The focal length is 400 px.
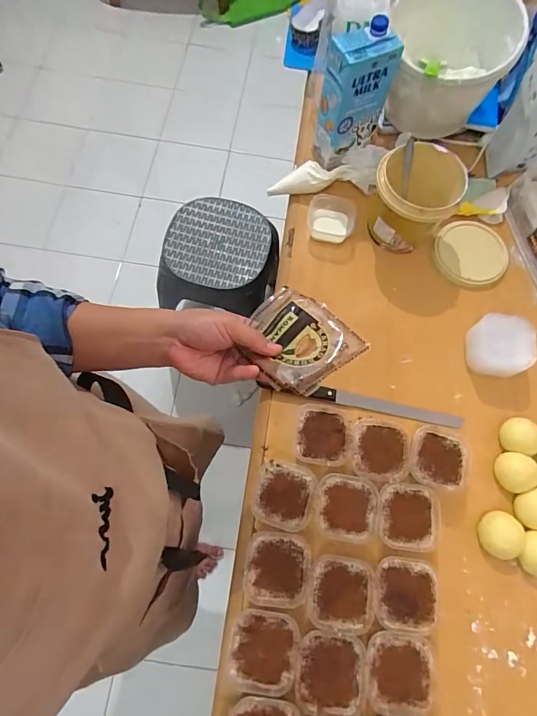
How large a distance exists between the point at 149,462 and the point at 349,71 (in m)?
0.608

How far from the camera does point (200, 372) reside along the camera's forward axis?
38.2 centimetres

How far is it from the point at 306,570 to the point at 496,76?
0.776m

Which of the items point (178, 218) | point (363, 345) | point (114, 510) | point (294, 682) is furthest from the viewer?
point (178, 218)

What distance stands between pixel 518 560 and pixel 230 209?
95.0 cm

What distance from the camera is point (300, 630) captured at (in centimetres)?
46.6

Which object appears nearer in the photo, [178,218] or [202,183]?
[178,218]

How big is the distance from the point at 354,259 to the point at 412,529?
43.3 centimetres

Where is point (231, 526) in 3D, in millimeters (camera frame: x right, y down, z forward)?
(-111, 503, 1200)

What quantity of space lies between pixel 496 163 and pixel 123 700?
58.81 inches

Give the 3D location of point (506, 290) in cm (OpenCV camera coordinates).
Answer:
(39.7, -11.2, 66.8)

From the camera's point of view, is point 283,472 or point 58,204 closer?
point 283,472

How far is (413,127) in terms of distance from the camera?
755 mm

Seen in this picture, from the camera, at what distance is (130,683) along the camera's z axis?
3.469 ft

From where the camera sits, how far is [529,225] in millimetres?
691

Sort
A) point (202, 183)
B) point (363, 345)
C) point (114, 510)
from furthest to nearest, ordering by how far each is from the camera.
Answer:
point (202, 183) > point (363, 345) > point (114, 510)

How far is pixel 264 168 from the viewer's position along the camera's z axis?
160.6 centimetres

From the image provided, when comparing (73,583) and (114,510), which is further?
(114,510)

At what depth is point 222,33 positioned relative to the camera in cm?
184.7

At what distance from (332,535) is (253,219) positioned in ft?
2.666

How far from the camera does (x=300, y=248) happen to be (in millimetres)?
705

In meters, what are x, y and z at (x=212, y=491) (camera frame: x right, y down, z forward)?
(-0.170, 0.403, 1.212)

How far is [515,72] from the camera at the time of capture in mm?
723
